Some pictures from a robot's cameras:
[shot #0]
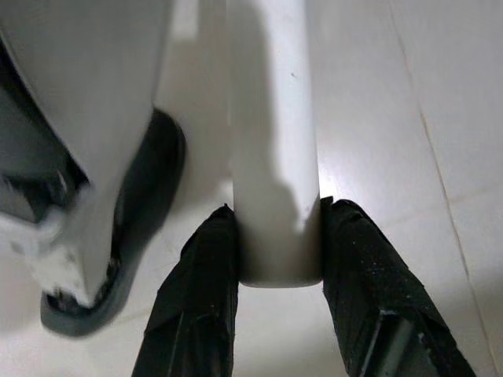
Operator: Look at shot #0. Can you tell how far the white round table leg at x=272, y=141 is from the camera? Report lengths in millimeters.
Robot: 87 mm.
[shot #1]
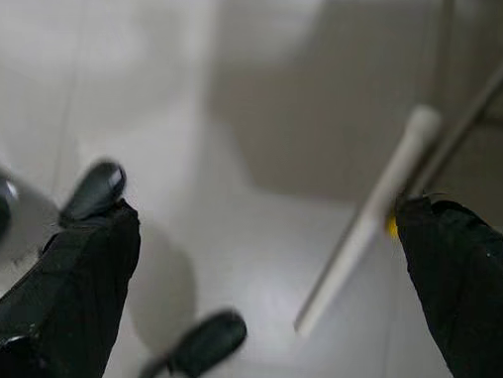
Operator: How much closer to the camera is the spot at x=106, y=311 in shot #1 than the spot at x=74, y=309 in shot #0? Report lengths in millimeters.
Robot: 215 mm.
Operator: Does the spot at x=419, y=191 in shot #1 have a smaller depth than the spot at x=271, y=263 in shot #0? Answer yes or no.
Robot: No.
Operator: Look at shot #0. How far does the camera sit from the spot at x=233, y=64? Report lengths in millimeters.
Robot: 94 mm.
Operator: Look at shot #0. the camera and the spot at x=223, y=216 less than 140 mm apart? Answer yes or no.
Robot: Yes.
